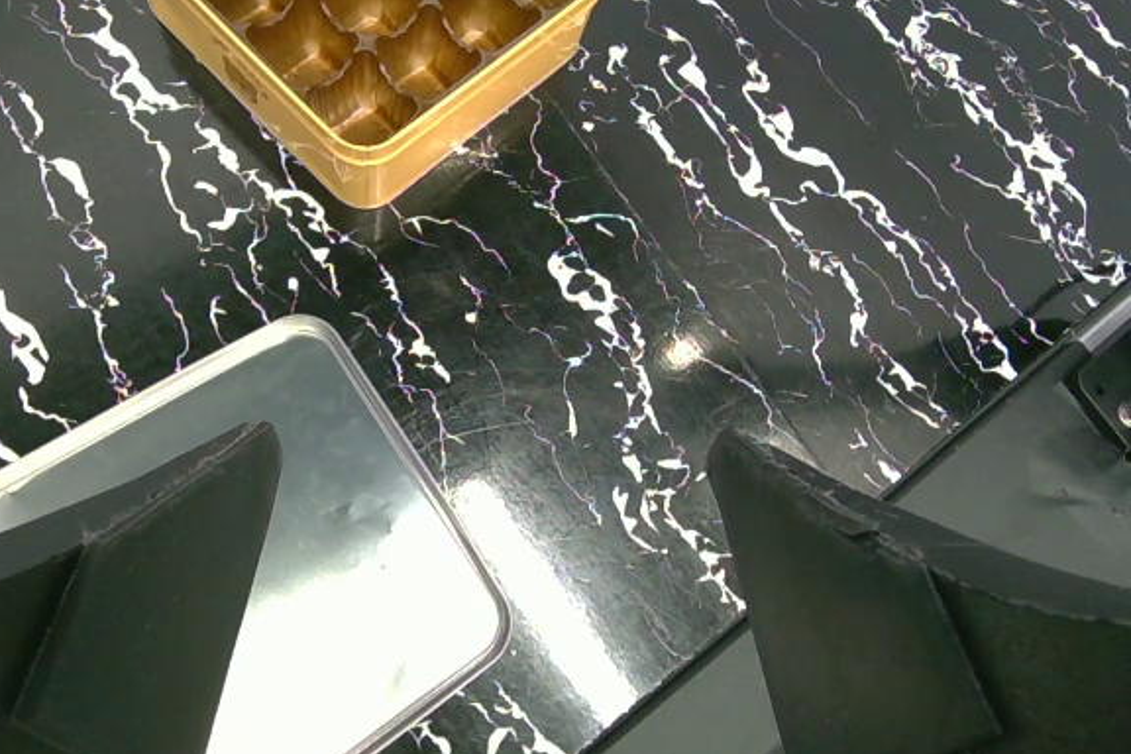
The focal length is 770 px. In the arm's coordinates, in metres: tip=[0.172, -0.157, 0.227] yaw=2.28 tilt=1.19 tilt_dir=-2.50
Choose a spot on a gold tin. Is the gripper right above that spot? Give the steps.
Gold tin: at (377, 8)
Where the gripper would land: (418, 535)
Error right in the picture ≈ -0.037 m
Error up in the picture ≈ 0.267 m
Picture right, in the arm's axes = (cos(yaw), sin(yaw)) = (cos(2.28), sin(2.28)) = (-0.651, 0.759)
Picture up, in the arm's axes = (-sin(yaw), cos(yaw)) = (-0.759, -0.651)
Move = error right * picture right + error up * picture up = -0.037 * (-0.651, 0.759) + 0.267 * (-0.759, -0.651) = (-0.179, -0.202) m
Goal = tip + move = (0.172, -0.157) + (-0.179, -0.202) = (-0.007, -0.359) m
Length of the move = sqrt((-0.179)^2 + (-0.202)^2) = 0.270 m
Lined up (within 0.02 m)? 0.270 >= 0.02, so no
